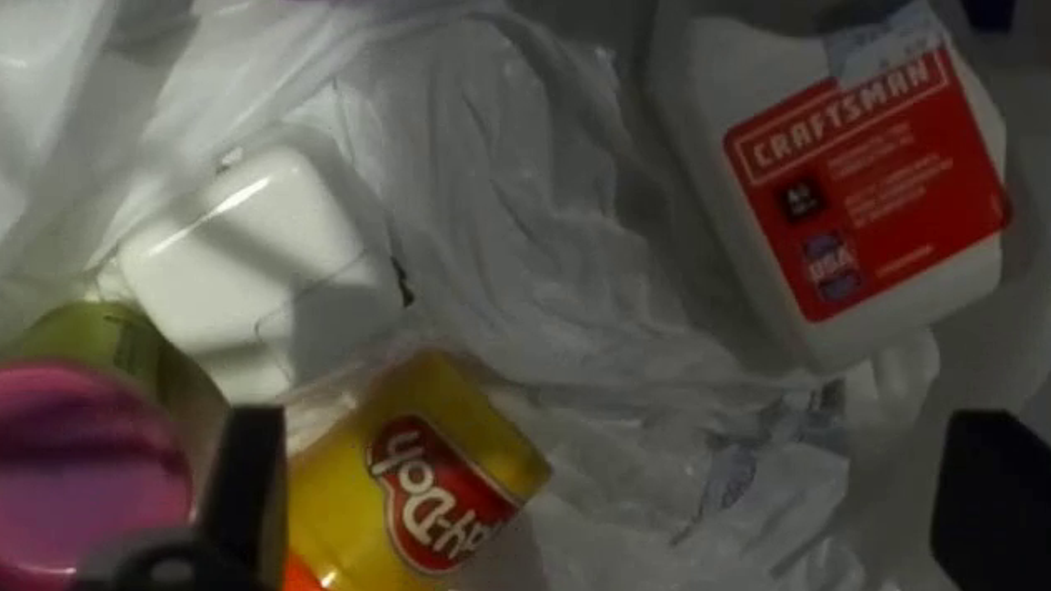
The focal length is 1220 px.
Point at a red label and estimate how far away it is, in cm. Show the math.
Pixel: (865, 170)
Edge pixels: (764, 229), (977, 127)
Apparent size = √((977 - 764)² + (229 - 127)²) = 236 px
True size ≈ 4.4 cm
Distance = focal length · true size / apparent size = 1220 · 4.4 / 236 = 22.7 cm
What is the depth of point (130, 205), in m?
0.245
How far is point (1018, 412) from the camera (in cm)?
24.7
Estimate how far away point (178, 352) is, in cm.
25.3
